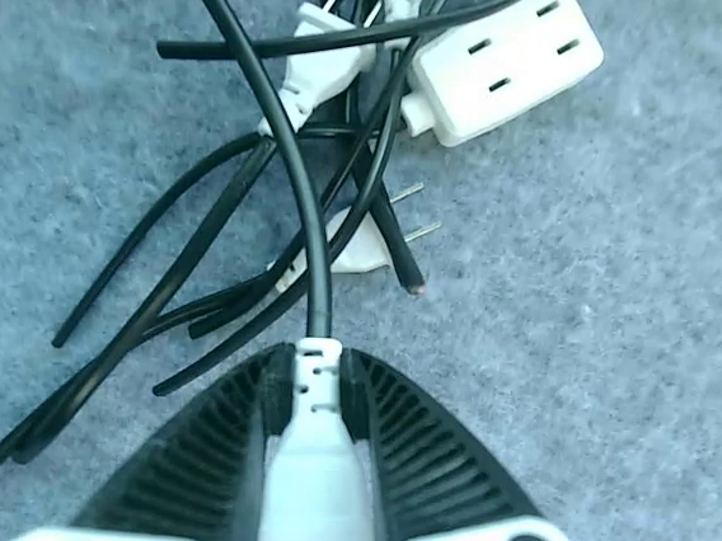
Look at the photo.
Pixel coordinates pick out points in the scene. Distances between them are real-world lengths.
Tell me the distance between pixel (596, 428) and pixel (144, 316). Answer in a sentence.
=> Measured in 3D, the distance from pixel (596, 428) to pixel (144, 316) is 142 millimetres.
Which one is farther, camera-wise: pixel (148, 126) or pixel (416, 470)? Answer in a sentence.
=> Of the two, pixel (148, 126) and pixel (416, 470), the farther is pixel (148, 126).
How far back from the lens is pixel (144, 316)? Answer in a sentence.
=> From the lens, pixel (144, 316) is about 151 millimetres away.
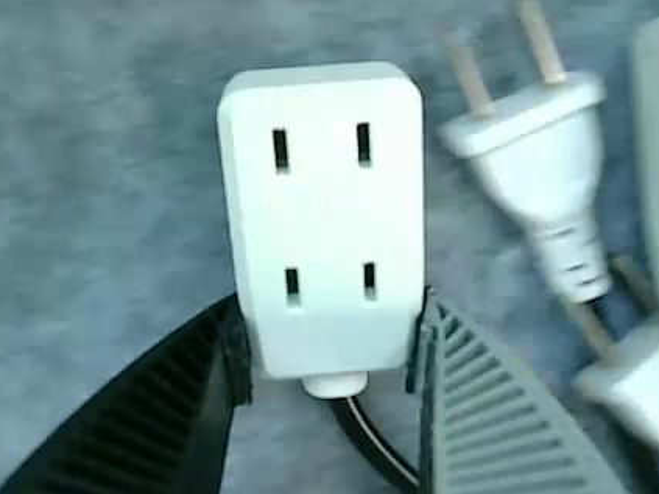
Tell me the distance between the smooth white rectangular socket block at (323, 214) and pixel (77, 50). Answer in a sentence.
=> Measured in 3D, the distance from the smooth white rectangular socket block at (323, 214) to pixel (77, 50) is 57 millimetres.
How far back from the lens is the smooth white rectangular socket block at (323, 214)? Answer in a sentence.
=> From the lens, the smooth white rectangular socket block at (323, 214) is about 117 millimetres away.
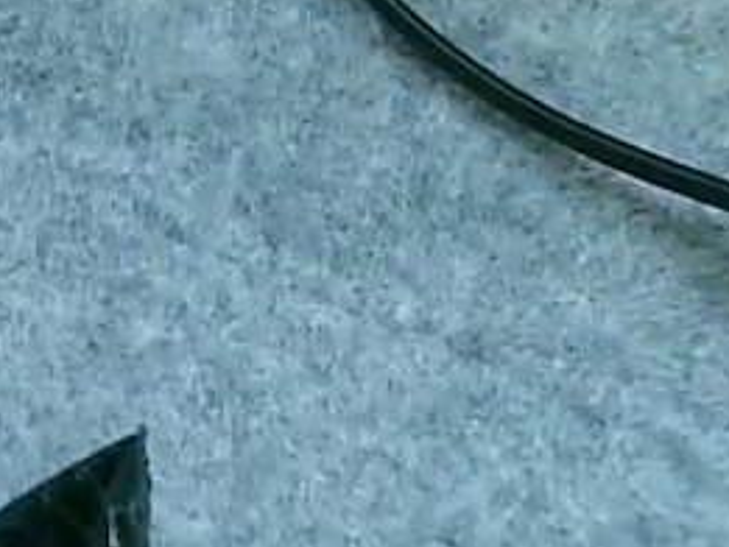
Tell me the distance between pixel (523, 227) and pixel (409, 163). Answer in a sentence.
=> Measured in 3D, the distance from pixel (523, 227) to pixel (409, 163) is 18 millimetres.
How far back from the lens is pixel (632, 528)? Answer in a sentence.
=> From the lens, pixel (632, 528) is about 169 millimetres away.
